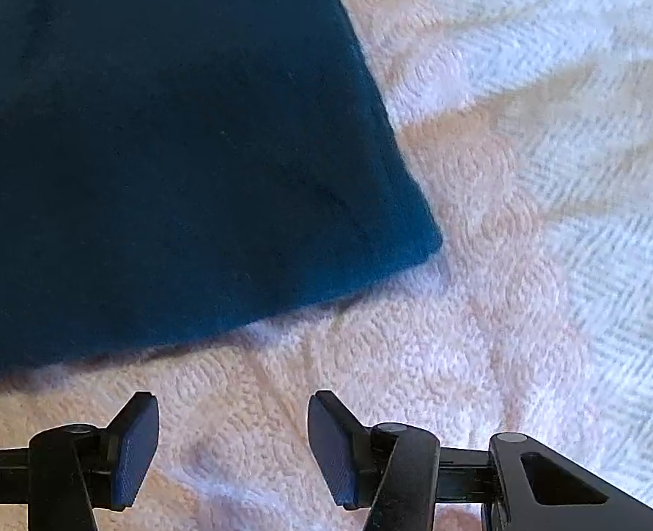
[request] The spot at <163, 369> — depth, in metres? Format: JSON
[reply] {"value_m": 0.182}
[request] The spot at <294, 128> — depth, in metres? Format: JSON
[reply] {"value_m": 0.193}
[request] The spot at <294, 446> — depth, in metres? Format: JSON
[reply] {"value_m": 0.170}
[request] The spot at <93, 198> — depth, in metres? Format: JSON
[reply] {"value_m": 0.192}
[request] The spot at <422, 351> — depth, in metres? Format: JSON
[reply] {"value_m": 0.175}
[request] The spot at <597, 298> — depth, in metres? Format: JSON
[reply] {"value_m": 0.172}
